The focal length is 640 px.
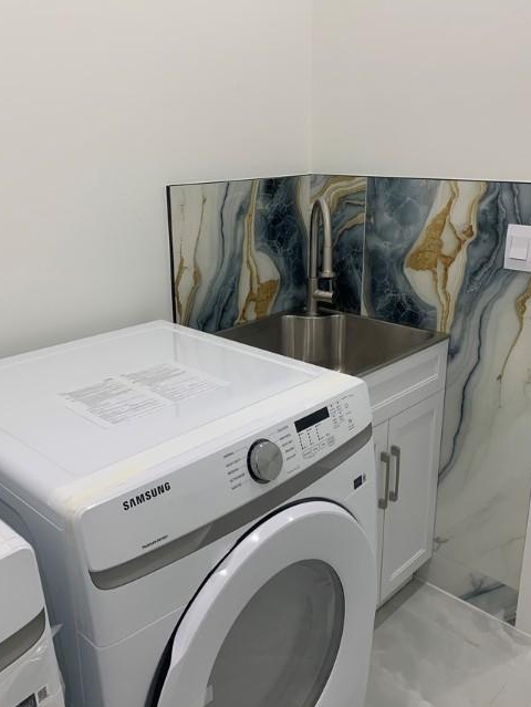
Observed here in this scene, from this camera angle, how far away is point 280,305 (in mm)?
2058

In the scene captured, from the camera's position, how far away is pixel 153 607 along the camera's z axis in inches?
35.6

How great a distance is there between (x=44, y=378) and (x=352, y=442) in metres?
0.61

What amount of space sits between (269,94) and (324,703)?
5.12 ft

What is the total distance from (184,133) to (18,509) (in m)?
1.09

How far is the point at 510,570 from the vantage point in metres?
1.95

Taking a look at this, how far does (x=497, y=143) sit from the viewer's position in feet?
5.41

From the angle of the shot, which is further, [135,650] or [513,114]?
[513,114]

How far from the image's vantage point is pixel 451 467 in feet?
6.50

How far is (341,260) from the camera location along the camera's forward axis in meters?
2.04

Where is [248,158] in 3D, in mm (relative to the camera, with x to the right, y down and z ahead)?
(-50, -571, 1856)

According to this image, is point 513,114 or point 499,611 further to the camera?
point 499,611

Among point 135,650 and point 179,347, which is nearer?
point 135,650

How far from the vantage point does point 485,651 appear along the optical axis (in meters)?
1.89

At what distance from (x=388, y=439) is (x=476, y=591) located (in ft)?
2.20

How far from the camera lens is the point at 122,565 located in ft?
2.84

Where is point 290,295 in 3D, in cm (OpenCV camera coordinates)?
(8, -19, 209)

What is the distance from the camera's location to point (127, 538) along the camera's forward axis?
87cm

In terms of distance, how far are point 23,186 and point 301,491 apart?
0.88 m

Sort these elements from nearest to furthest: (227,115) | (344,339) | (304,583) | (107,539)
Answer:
(107,539), (304,583), (227,115), (344,339)

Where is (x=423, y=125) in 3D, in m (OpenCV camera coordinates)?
(0.44, -0.64, 1.77)

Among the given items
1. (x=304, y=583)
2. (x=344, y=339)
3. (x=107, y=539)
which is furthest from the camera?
(x=344, y=339)

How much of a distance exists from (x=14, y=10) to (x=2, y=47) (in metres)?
0.08
